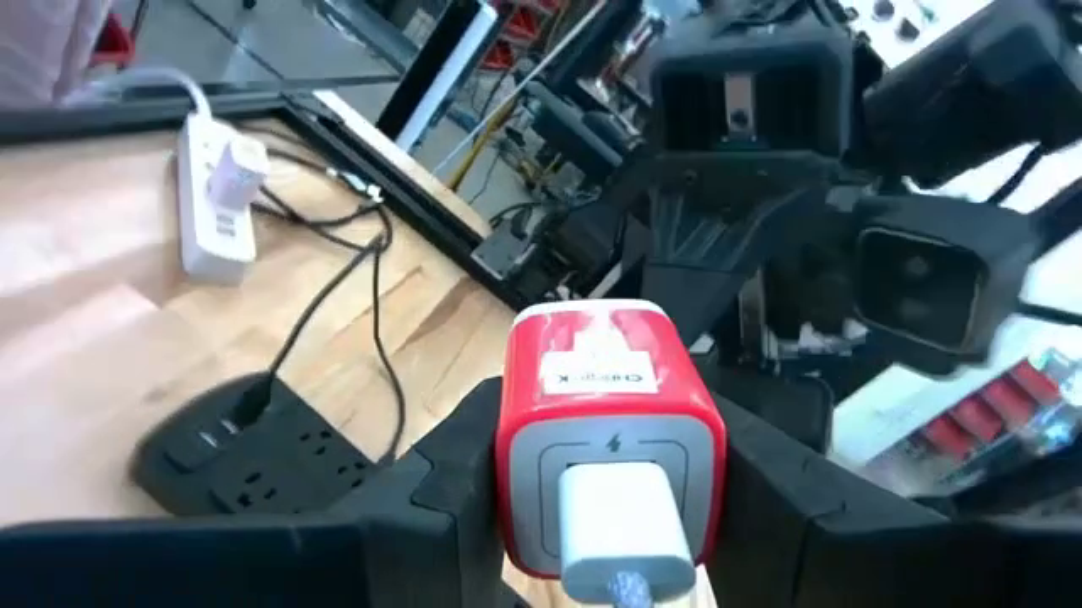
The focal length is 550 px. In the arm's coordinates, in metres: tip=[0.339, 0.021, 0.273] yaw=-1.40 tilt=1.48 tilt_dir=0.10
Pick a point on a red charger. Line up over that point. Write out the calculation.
Red charger: at (609, 423)
Spot straight below the gripper: (596, 404)
Offset right in the picture: about -0.012 m, after correcting for the viewing angle (in raw pixels, the point is right of the landing spot)
Offset up in the picture: about -0.029 m
Picture right, in the arm's axes = (cos(yaw), sin(yaw)) = (cos(-1.40), sin(-1.40)) = (0.170, -0.985)
Picture up, in the arm's axes = (-sin(yaw), cos(yaw)) = (0.985, 0.170)
Move = offset right * picture right + offset up * picture up = -0.012 * (0.170, -0.985) + (-0.029) * (0.985, 0.170) = (-0.031, 0.007) m
Target = tip + move = (0.339, 0.021) + (-0.031, 0.007) = (0.308, 0.028) m
Length of the move = sqrt((-0.031)^2 + 0.007^2) = 0.032 m
Lined up before moving (within 0.02 m)? 0.032 >= 0.02, so no
